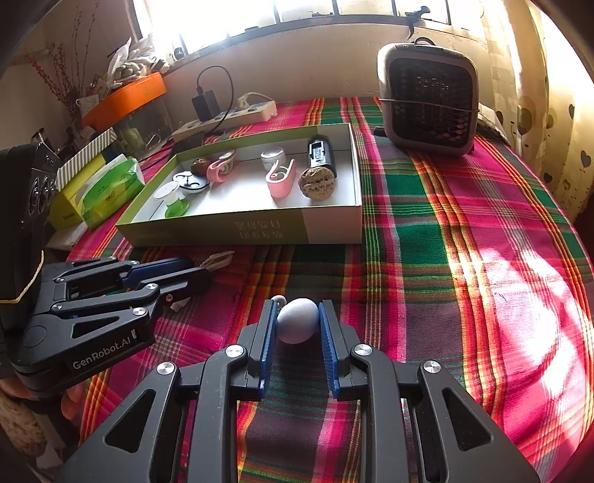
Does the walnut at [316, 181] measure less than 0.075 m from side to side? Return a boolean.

true

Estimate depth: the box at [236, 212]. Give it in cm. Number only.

14.9

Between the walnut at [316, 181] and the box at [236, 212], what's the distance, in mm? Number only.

70

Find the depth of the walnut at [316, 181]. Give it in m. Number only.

0.178

